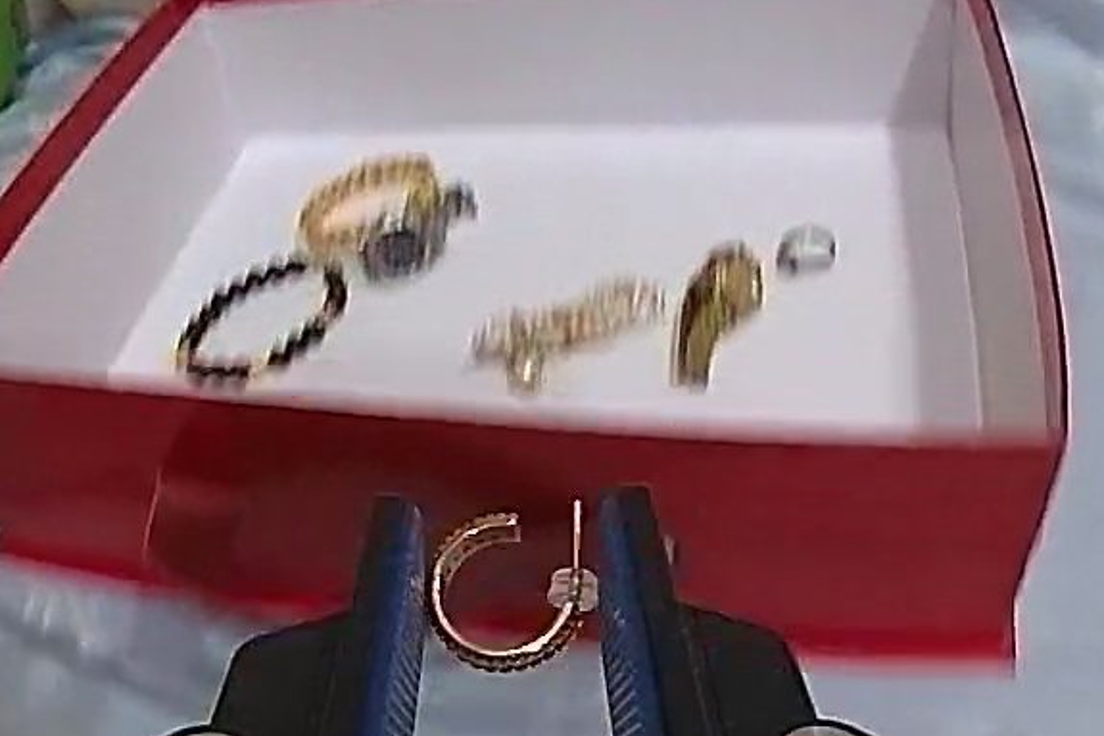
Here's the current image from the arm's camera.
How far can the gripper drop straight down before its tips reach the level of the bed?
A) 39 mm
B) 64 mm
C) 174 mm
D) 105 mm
C
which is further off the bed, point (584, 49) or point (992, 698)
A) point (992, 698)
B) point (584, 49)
B
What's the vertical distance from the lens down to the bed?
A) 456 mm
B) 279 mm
B
